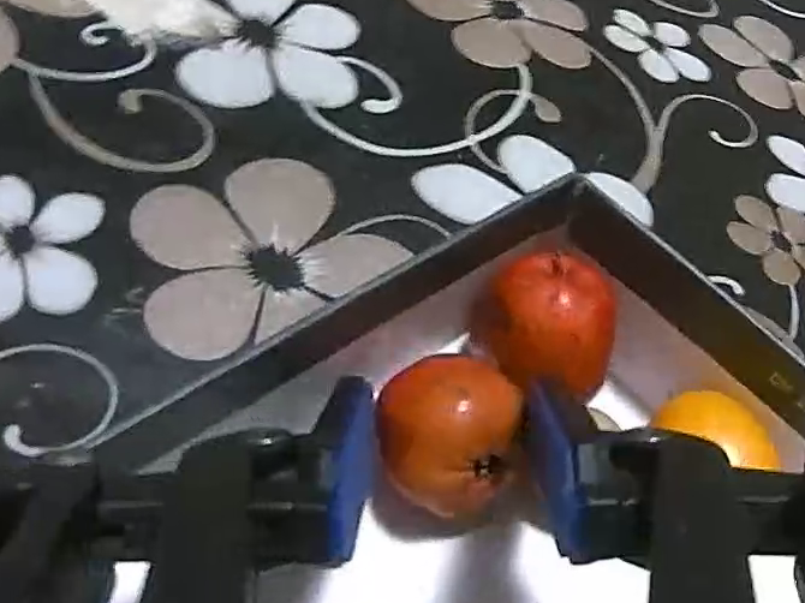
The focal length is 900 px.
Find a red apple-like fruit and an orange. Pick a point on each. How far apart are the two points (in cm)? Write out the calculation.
Red apple-like fruit: at (549, 308), depth ≈ 18.2 cm
Orange: at (735, 422), depth ≈ 17.4 cm
Gap across the image ≈ 4.6 cm
Depth gap = 18.2 - 17.4 = 0.8 cm
Total distance = √(gap across the image² + depth gap²) = √(4.6² + 0.8²) = 4.7 cm
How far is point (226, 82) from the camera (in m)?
0.258
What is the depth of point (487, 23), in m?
0.316
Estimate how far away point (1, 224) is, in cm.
20.0
